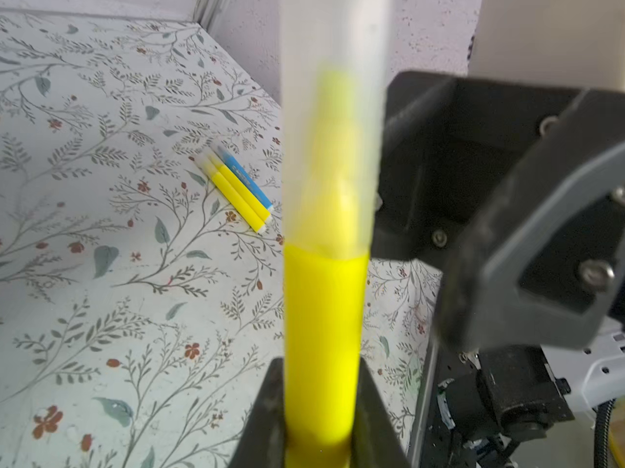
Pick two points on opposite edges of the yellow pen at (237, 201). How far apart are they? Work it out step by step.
Actual span ≈ 12.9 cm
Edge pixels: (197, 157), (262, 229)
Apparent span = √((262 - 197)² + (229 - 157)²) = 97 px
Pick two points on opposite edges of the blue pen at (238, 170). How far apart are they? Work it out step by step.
Actual span ≈ 12.5 cm
Edge pixels: (215, 143), (270, 208)
Apparent span = √((270 - 215)² + (208 - 143)²) = 85 px
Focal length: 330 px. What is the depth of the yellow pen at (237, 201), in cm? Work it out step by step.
Depth = focal length · actual span / apparent span = 330 · 12.9 / 97 = 43.9 cm
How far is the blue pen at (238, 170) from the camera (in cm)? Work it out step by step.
Depth = focal length · actual span / apparent span = 330 · 12.5 / 85 = 48.5 cm
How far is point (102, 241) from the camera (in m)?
0.307
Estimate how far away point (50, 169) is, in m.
0.321
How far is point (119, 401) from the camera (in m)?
0.243
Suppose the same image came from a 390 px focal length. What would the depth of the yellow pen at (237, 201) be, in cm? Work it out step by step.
Depth = focal length · actual span / apparent span = 390 · 12.9 / 97 = 51.9 cm
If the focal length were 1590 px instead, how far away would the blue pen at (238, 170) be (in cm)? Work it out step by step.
Depth = focal length · actual span / apparent span = 1590 · 12.5 / 85 = 233.8 cm
